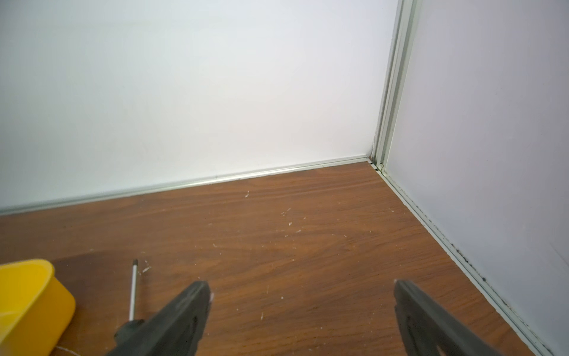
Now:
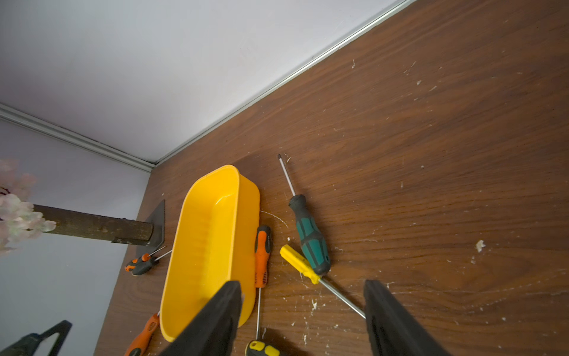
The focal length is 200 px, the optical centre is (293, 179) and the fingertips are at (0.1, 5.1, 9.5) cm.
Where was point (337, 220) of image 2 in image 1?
out of view
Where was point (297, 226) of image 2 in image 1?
out of view
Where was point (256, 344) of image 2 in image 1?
out of view
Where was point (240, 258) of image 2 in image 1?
out of view
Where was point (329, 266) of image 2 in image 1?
out of view
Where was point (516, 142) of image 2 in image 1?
[343, 286]
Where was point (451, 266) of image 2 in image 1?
out of view
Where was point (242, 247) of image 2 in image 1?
out of view
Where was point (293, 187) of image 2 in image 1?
[135, 308]
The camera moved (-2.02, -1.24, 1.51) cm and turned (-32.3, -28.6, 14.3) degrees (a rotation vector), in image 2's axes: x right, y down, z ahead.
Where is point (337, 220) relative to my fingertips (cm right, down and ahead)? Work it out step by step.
Same point in image 1: out of view, so can't triangulate
Depth by eye ~ 27.8 cm
Right of the camera ~ 6.1 cm
Down from the camera ~ 5.4 cm
From the fingertips = (right, down, depth) - fingertips = (6.1, 5.4, 27.8) - (0.1, 5.1, 9.5) = (6.0, 0.3, 18.3) cm
Would closing now pinch that exact spot? no
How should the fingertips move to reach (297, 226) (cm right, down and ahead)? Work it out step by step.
Same point in image 1: out of view, so can't triangulate
Depth by eye ~ 28.2 cm
Right of the camera ~ 0.6 cm
Down from the camera ~ 6.3 cm
From the fingertips = (right, down, depth) - fingertips = (0.6, 6.3, 28.2) - (0.1, 5.1, 9.5) = (0.5, 1.2, 18.7) cm
Would closing now pinch that exact spot? no
